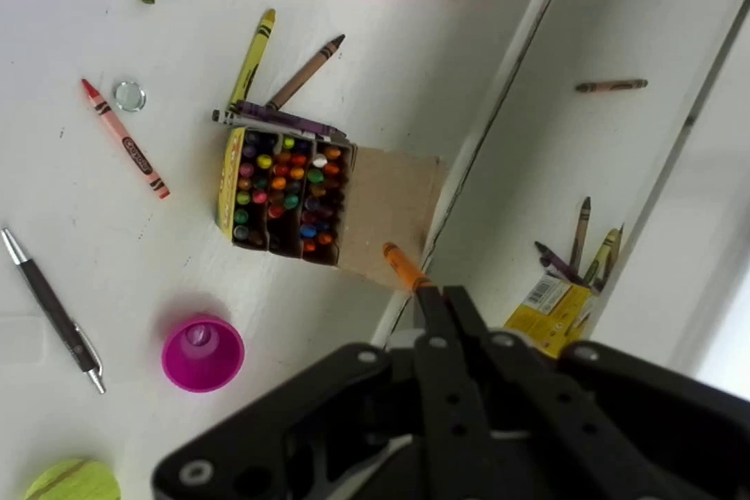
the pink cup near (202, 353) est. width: 5.9 cm.
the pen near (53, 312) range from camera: 35.8 cm.
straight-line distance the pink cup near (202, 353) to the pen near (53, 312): 10.9 cm.
